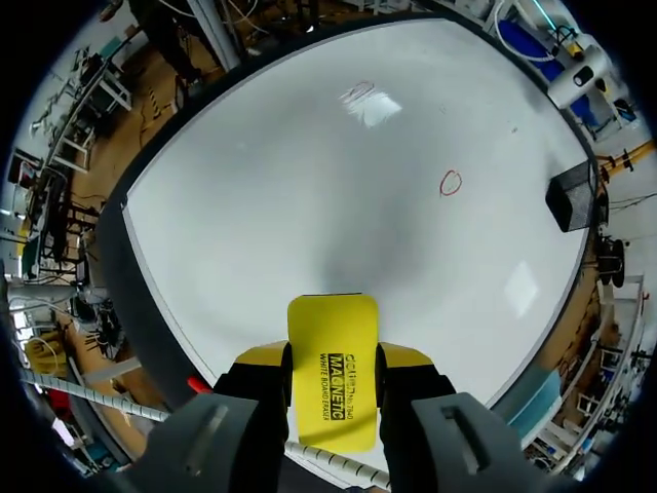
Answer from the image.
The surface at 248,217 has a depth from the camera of 0.21 meters.
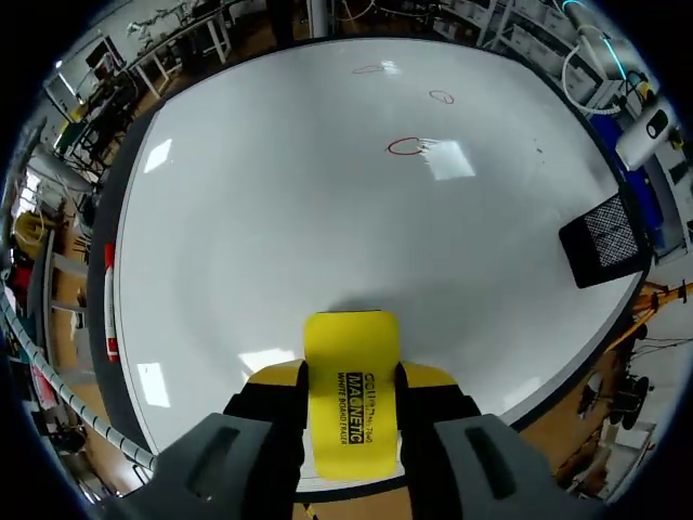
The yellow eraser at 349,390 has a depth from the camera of 0.09 meters.
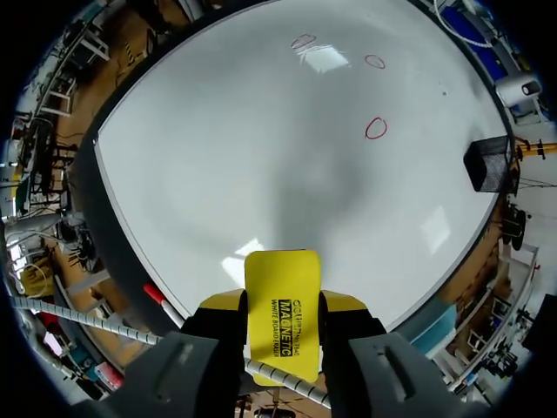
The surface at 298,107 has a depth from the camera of 0.18 meters.
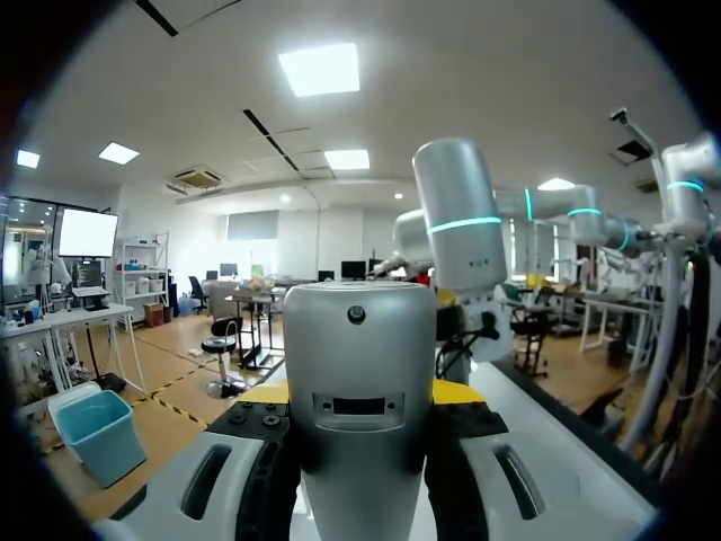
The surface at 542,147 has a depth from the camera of 2.05 meters.
